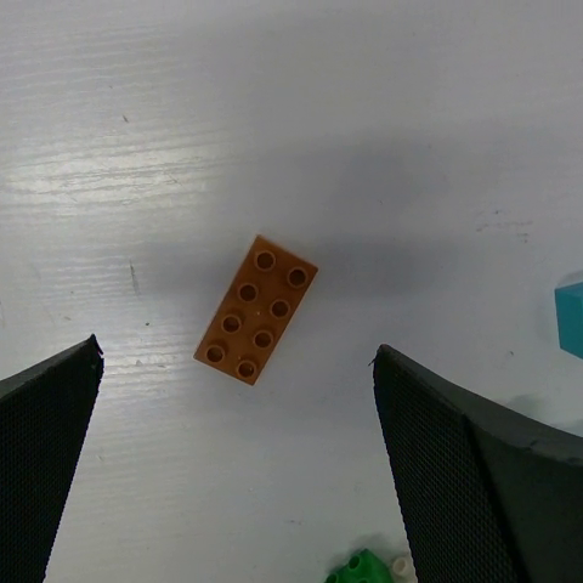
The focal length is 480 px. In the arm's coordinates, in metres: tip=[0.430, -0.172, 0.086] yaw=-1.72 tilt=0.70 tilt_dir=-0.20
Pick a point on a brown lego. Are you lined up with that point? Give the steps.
Brown lego: pixel (272, 279)
Going straight down, the gripper lands at: (235, 307)
Offset right in the image ≈ 0.016 m
Offset up in the image ≈ 0.013 m
Image right, in the arm's axes = (cos(yaw), sin(yaw)) = (cos(-1.72), sin(-1.72)) = (-0.149, -0.989)
Image up, in the arm's axes = (-sin(yaw), cos(yaw)) = (0.989, -0.149)
Move = offset right * image right + offset up * image up = 0.016 * (-0.149, -0.989) + 0.013 * (0.989, -0.149) = (0.010, -0.018) m
Goal = tip + move = (0.430, -0.172) + (0.010, -0.018) = (0.440, -0.190) m
Length of the move = sqrt(0.010^2 + (-0.018)^2) = 0.021 m
Lined up (within 0.02 m)? 0.021 >= 0.02, so no
